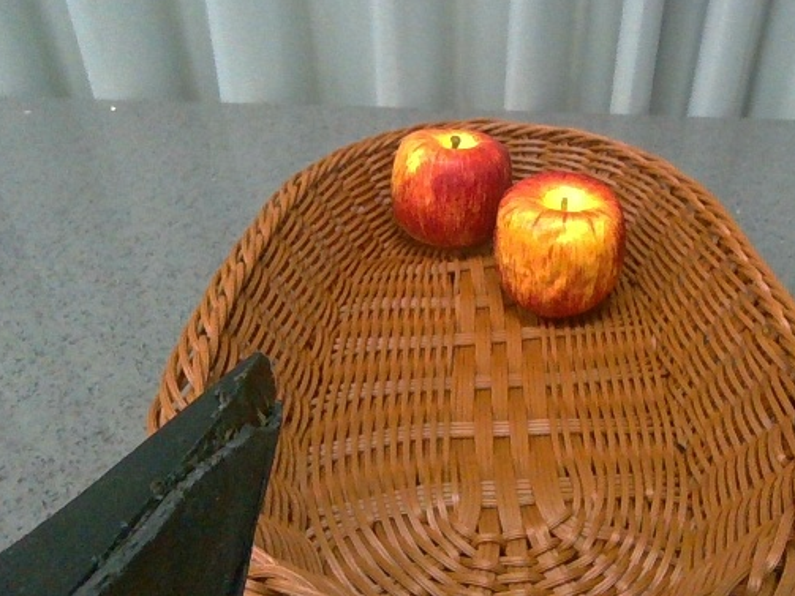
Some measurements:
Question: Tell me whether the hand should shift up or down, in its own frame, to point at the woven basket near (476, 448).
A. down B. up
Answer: A. down

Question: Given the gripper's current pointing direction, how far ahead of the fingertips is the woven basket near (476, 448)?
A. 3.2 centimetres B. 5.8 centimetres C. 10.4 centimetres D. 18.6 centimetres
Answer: C. 10.4 centimetres

